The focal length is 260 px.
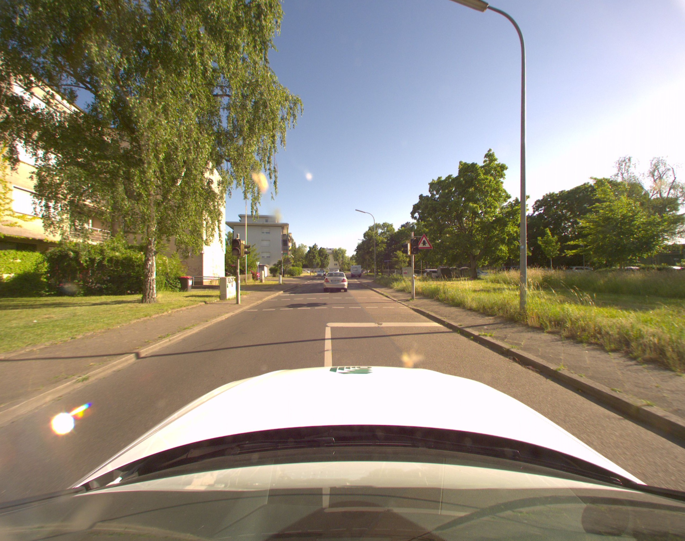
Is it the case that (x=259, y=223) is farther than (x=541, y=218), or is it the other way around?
(x=259, y=223)

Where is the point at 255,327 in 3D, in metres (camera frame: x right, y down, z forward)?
(-2.56, 1.61, 7.11)

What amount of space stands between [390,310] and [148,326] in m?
7.69

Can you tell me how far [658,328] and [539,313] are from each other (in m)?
2.29

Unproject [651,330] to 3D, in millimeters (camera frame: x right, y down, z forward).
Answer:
(5199, 1037, 4386)

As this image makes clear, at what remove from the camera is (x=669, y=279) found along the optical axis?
10.5 metres

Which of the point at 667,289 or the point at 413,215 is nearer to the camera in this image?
the point at 667,289

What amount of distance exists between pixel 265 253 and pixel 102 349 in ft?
186

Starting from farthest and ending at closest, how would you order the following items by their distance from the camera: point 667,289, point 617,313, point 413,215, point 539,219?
point 539,219 > point 413,215 > point 667,289 > point 617,313

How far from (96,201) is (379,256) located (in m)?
47.8

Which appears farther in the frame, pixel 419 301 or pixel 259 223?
pixel 259 223

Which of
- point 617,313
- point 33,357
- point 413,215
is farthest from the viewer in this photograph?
point 413,215

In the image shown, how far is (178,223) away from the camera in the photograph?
35.4ft

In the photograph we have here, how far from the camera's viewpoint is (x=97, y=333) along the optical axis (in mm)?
6126

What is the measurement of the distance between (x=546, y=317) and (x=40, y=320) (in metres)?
13.5

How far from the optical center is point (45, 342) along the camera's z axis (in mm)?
5145

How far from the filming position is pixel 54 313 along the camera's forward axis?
835 cm

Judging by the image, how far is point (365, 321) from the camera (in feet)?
25.4

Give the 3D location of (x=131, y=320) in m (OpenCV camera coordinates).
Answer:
(-6.26, 1.48, 7.42)

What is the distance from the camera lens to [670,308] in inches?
269

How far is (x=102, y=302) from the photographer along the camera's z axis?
10.9m

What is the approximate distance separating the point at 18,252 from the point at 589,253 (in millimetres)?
35020

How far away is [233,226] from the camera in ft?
190
